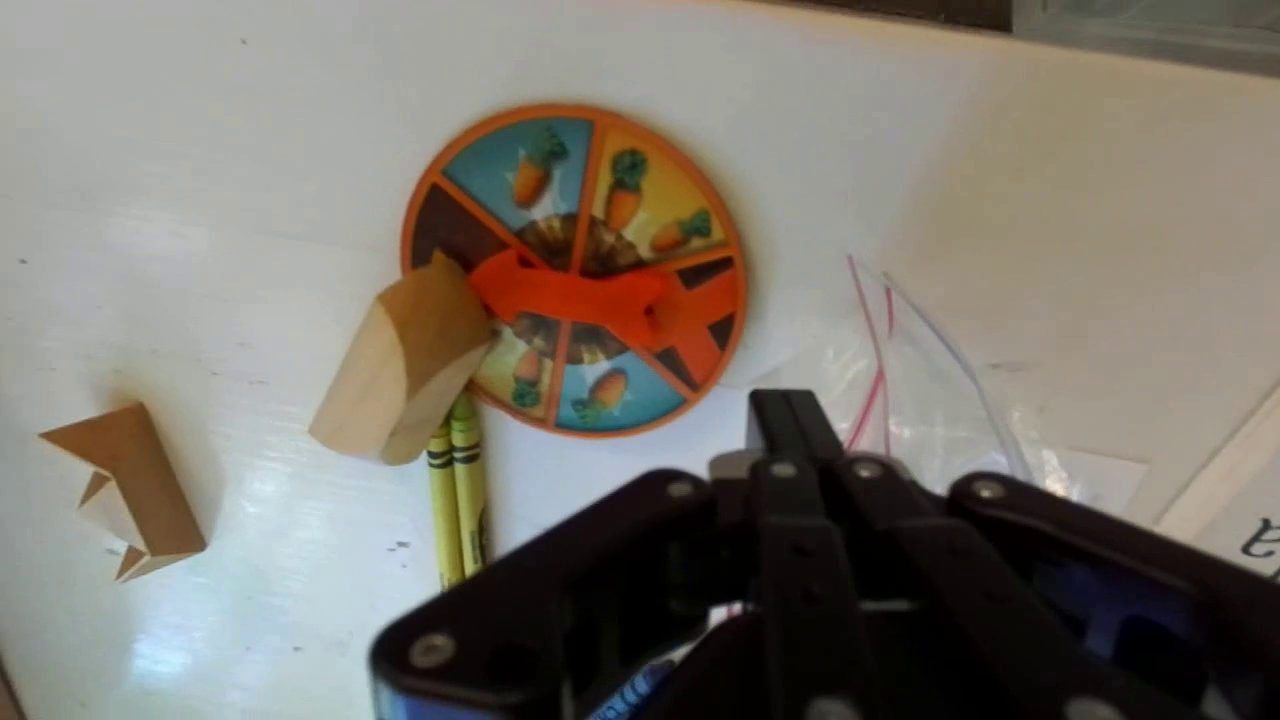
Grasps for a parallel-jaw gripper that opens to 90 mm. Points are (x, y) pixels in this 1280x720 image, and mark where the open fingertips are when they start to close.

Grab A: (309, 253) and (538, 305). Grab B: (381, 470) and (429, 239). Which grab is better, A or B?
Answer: B

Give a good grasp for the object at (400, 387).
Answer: [[390, 475], [444, 241]]

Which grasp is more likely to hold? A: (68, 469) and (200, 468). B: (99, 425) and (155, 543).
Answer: A

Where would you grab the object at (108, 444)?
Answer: [[100, 380], [168, 581]]

